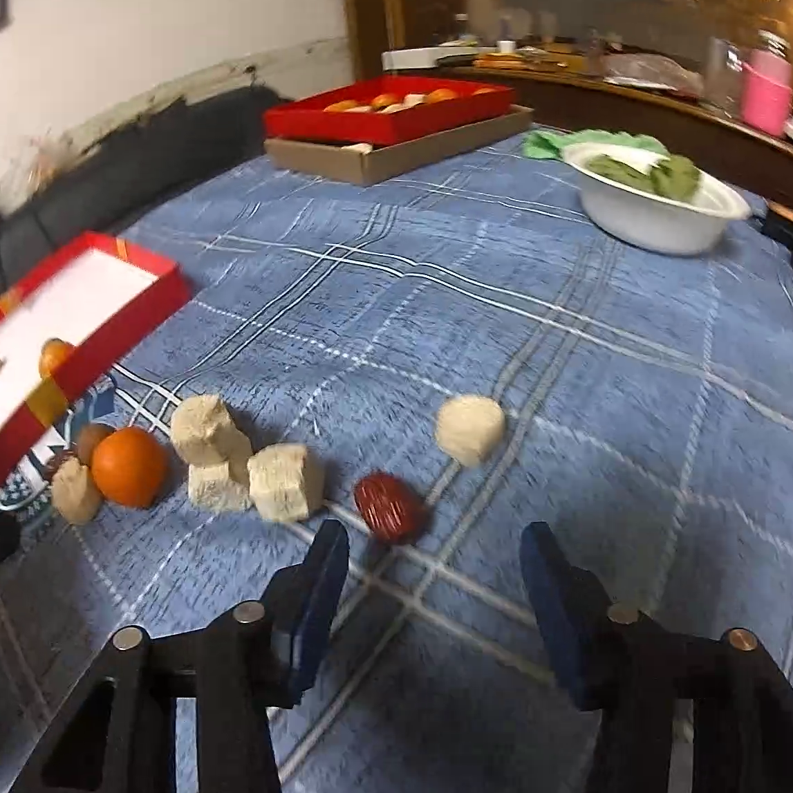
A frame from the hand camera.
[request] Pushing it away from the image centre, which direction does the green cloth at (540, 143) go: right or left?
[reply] Right
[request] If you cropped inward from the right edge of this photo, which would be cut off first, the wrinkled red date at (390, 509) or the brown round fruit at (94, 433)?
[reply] The wrinkled red date
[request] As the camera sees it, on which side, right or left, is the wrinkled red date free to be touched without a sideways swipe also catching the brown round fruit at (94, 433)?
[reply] Right
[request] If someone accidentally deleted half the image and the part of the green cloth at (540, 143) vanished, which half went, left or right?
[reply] Right
